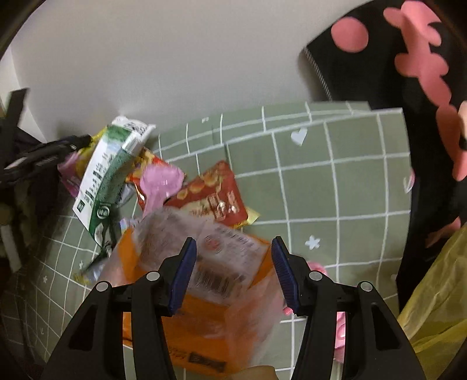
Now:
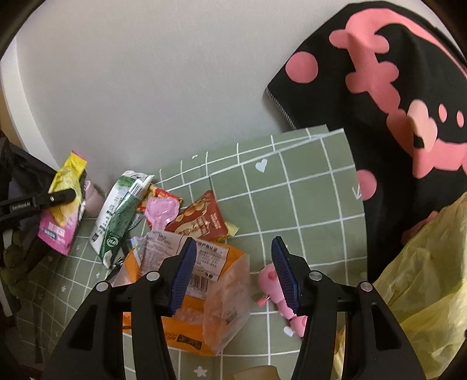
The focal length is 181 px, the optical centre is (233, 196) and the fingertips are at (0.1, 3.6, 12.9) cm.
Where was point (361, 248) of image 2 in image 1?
[399, 248]
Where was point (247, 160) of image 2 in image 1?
[275, 128]
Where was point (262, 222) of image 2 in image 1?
[291, 208]
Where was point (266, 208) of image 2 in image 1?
[299, 191]
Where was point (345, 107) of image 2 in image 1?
[391, 87]
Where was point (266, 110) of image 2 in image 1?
[300, 73]
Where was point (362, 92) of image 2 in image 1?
[412, 77]
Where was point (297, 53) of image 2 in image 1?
[346, 18]
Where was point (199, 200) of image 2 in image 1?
[209, 172]
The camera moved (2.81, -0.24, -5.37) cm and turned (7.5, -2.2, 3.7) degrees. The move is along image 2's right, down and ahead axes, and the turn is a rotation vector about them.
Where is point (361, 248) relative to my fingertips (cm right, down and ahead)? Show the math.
Same point in image 1: (399, 248)
Lens distortion: too large to triangulate
Estimated depth: about 15.4 cm
Right of the camera: about 13.8 cm
Down from the camera: about 5.5 cm
Offset = (right, down, depth) - fingertips = (13.8, 5.5, 15.4) - (0.1, 3.6, 12.9) = (13.7, 1.9, 2.5) cm
Is that point where the fingertips would close? no
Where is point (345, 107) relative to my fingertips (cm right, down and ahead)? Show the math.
Same point in image 1: (391, 87)
Lens distortion: too large to triangulate
Estimated depth: about 16.7 cm
Right of the camera: about 13.5 cm
Down from the camera: about -10.8 cm
Offset = (right, down, depth) - fingertips = (13.5, -10.8, 16.7) - (0.1, 3.6, 12.9) = (13.4, -14.4, 3.8) cm
Is that point where the fingertips would close? no
